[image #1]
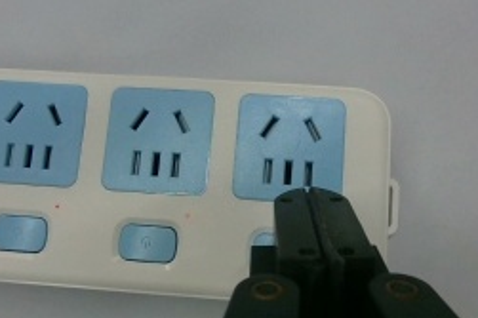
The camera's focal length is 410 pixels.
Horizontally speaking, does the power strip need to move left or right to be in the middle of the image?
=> right
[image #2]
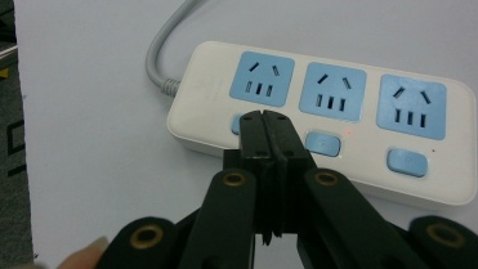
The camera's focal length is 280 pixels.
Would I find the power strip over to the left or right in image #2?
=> right
